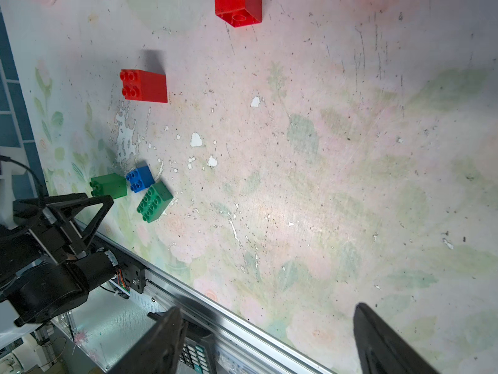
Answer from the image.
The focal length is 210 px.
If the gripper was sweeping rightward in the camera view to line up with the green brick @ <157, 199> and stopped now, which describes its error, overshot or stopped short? overshot
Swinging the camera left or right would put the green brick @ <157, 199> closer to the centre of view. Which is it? left
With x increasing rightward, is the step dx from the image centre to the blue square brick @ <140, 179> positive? no
